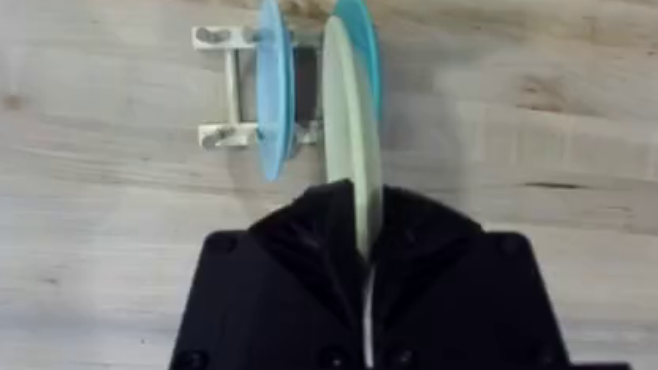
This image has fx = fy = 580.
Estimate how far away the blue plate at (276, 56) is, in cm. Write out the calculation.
Actual span ≈ 10.4 cm
Opposite edges: (276, 0), (276, 177)
Span in pixels = 177 - 0 = 177 px
Distance = focal length × actual span / span in pixels = 580 × 10.4 / 177 = 34.1 cm
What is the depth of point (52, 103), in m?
0.41
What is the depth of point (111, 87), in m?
0.41
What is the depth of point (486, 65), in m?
0.45
